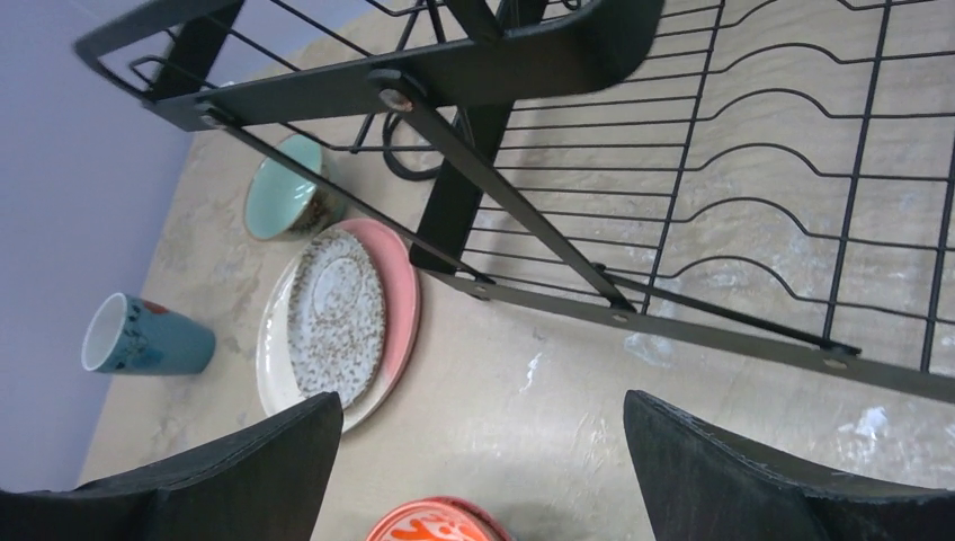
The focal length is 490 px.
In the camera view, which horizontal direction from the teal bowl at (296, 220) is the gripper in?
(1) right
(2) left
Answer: 1
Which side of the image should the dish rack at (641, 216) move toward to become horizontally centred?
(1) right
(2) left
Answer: 2
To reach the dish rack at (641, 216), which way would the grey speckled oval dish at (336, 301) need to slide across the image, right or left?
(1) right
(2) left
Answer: 1
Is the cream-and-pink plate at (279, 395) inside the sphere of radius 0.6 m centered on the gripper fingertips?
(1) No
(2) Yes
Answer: 2
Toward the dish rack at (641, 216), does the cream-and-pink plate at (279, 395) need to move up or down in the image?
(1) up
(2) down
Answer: 1
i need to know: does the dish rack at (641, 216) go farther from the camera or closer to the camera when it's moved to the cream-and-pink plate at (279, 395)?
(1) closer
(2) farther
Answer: 2
